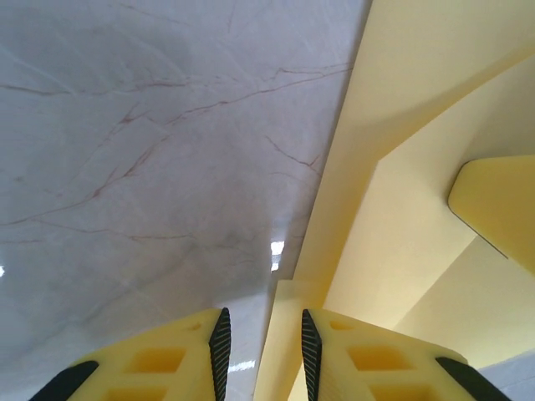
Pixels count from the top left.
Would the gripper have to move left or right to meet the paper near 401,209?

Right.

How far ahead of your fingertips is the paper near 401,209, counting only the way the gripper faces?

About 0.031 m.

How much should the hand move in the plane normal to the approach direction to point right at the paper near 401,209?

Right: 0.047 m; up: 0.021 m.

